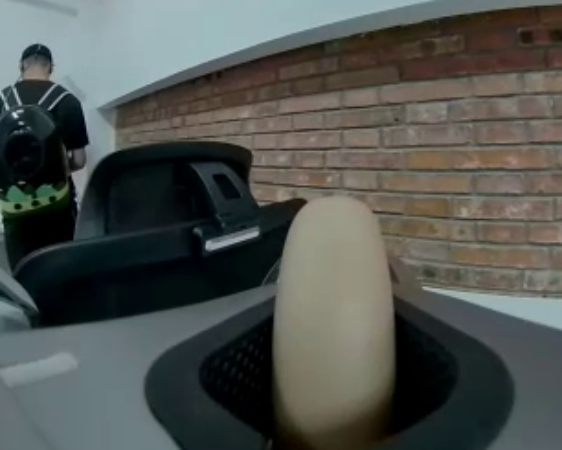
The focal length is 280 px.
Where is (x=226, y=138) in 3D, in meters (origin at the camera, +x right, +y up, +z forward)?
(-0.224, 0.334, 1.086)

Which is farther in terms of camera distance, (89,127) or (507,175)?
(89,127)

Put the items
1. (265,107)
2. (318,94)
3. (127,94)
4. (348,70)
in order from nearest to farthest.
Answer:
(348,70)
(318,94)
(265,107)
(127,94)

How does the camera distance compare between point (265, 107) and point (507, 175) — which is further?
point (265, 107)

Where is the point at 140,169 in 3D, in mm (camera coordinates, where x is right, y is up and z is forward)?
(-203, 69, 388)

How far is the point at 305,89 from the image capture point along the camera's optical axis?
0.802 meters

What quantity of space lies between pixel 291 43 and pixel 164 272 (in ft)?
2.261

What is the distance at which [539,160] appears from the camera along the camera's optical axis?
17.55 inches

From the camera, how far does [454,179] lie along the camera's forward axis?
1.912 ft

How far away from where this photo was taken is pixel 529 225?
19.40 inches

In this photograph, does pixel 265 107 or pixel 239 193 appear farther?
pixel 265 107

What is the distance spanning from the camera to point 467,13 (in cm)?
41.3

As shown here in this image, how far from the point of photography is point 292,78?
82.5 centimetres

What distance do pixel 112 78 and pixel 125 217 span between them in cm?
162.0

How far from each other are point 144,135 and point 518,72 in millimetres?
1802

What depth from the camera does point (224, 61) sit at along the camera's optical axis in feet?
2.882

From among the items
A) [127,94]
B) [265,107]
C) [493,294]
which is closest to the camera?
[493,294]

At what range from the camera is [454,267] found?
0.631 m

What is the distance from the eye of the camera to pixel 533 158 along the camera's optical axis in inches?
17.84

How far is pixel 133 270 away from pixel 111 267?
0.098ft

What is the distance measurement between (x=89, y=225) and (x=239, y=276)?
0.251m

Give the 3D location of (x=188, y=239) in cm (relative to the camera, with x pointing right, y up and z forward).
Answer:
(-12.0, -2.1, 37.3)

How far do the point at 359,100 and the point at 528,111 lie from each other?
44.5 cm
